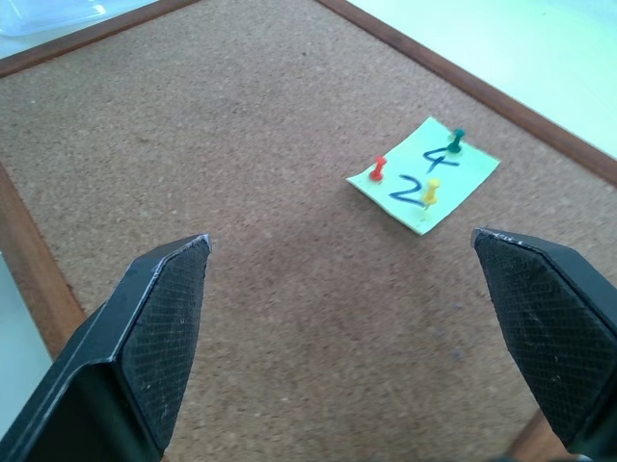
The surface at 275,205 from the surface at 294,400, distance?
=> 9.9 cm.
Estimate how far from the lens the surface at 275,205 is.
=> 20.6 cm.
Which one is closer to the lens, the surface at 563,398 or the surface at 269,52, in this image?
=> The surface at 563,398.
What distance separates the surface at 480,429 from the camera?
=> 14.8 cm.
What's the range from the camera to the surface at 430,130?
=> 23.5 cm.
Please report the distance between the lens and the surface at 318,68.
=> 27.1 cm.
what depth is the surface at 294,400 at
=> 15.4 cm.
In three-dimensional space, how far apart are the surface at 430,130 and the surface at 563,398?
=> 19.4 cm.
